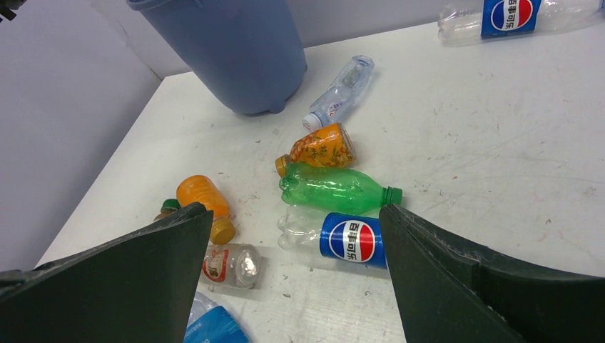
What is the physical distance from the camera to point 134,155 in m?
0.75

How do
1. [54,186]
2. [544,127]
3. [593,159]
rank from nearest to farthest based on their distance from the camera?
[593,159] < [544,127] < [54,186]

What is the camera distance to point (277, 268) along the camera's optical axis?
42.0 cm

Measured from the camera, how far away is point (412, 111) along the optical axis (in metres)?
0.49

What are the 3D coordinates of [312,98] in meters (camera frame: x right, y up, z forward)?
(0.023, 0.142, 0.606)

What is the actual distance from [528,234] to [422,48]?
0.38 metres

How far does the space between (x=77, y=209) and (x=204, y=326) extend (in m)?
0.53

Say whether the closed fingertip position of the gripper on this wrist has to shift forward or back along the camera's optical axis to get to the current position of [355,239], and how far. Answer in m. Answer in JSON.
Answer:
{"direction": "forward", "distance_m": 0.188}

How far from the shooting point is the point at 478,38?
0.52 metres

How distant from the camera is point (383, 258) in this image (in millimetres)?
326

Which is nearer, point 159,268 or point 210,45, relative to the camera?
point 159,268

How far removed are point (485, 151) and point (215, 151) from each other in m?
0.47

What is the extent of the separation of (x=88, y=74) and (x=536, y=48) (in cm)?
94.6

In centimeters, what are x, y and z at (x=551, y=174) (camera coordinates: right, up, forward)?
(29.0, -0.4, 35.3)

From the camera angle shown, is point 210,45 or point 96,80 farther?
point 96,80

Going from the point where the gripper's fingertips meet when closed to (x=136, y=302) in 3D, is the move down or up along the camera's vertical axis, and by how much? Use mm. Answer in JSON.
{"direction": "down", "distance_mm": 17}

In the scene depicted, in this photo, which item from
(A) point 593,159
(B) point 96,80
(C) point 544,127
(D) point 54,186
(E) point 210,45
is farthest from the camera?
(B) point 96,80

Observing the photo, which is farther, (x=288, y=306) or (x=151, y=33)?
(x=151, y=33)

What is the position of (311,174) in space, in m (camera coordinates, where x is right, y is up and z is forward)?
(0.015, -0.005, 0.412)

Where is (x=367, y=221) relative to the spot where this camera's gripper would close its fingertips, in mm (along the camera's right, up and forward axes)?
(78, -39, 198)

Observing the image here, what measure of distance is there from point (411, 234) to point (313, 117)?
0.41 m

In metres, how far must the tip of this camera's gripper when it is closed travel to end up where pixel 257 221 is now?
0.34

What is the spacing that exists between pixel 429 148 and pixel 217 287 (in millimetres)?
359

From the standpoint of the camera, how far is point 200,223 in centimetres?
13.6

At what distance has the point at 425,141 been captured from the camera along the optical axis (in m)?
0.45

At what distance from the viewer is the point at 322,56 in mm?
673

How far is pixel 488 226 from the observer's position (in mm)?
347
